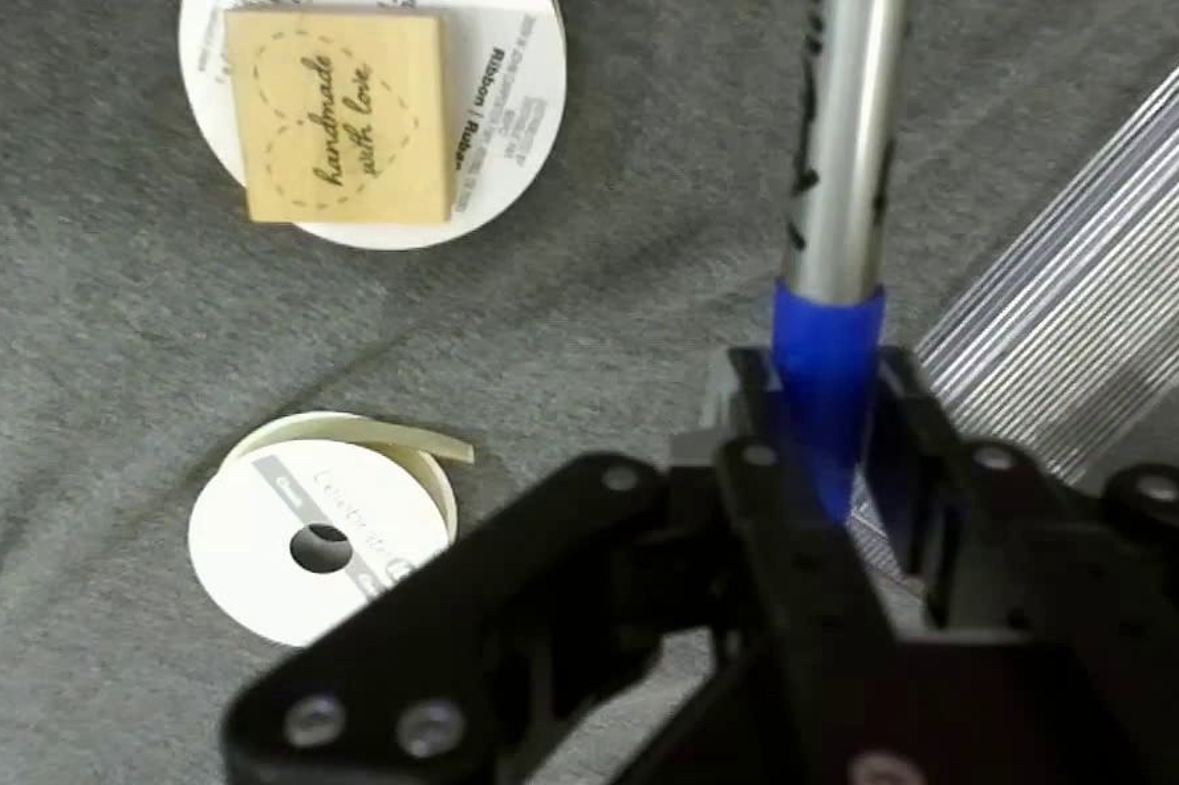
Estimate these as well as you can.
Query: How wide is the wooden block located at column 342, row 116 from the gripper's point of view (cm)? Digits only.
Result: 5.1
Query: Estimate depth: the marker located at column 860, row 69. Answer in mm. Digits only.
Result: 136
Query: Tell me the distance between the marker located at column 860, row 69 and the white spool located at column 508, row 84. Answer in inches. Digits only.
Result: 5.6
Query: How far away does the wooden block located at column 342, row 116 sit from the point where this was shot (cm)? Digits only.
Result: 23.5
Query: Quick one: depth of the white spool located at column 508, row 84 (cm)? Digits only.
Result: 25.9
